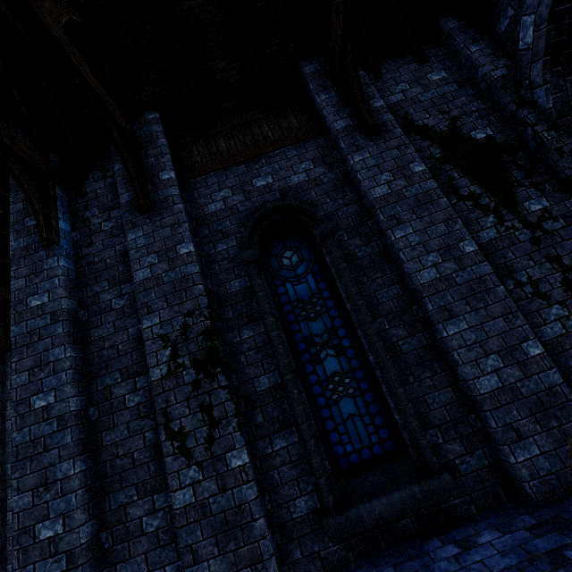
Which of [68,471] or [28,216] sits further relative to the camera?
[28,216]

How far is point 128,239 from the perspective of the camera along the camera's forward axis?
179 inches

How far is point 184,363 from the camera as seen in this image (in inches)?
151

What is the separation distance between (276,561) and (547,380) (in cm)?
375

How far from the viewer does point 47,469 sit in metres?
3.56

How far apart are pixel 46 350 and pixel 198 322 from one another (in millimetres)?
2230

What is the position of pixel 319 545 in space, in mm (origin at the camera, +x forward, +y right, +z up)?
(3314, 388, -3009)

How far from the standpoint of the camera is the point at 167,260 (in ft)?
14.3

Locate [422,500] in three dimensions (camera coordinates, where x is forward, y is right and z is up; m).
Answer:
(3.11, 1.48, -2.33)

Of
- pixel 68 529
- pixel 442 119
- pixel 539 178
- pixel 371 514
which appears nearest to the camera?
pixel 371 514

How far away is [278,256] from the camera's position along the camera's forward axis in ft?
16.5

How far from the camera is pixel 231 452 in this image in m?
3.44

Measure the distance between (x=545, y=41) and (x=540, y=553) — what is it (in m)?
6.36

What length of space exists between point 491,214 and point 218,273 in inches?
171

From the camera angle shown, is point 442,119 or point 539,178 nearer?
point 539,178

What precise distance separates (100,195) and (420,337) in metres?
5.91

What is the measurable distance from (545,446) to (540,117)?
4.86 metres

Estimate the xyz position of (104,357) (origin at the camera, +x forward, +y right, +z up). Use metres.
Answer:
(4.25, -2.71, -1.07)

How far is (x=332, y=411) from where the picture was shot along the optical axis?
13.6 feet

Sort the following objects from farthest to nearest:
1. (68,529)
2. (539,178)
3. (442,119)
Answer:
1. (442,119)
2. (539,178)
3. (68,529)

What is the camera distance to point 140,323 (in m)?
4.38

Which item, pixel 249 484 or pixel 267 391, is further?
pixel 267 391

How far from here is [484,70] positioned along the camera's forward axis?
16.6 ft
